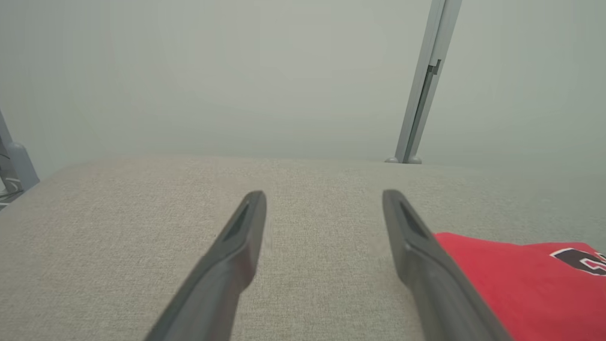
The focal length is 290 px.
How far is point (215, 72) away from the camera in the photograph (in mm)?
702

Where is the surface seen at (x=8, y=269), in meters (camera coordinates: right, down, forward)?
(-0.266, 0.090, 0.274)

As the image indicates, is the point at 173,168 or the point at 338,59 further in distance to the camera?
the point at 338,59

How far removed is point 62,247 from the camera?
0.30 metres

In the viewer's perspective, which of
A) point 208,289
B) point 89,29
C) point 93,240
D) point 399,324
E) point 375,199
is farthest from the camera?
point 89,29

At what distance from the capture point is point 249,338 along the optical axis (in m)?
0.22

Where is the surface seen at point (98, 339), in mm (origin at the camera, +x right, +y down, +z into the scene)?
(-147, 122, 216)

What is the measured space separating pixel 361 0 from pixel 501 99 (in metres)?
0.46

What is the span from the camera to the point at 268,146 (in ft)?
2.61

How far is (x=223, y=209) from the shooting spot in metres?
0.35

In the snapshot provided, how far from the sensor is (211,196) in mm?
375

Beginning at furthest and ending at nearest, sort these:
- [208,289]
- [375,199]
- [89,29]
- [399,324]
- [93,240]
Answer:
[89,29]
[375,199]
[93,240]
[399,324]
[208,289]

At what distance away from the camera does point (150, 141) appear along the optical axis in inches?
30.75

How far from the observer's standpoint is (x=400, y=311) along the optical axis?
0.24 meters

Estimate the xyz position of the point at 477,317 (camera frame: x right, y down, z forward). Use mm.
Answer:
(36, 31, 56)

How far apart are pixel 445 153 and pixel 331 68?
420 mm

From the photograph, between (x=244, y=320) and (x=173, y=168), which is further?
(x=173, y=168)

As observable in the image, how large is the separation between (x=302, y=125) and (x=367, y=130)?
0.573 feet

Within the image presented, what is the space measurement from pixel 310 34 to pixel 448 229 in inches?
20.81

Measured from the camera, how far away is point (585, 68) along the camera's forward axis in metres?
0.69

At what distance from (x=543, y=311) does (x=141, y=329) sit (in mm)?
301

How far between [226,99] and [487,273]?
2.174ft

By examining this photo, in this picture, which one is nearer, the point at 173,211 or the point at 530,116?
the point at 173,211
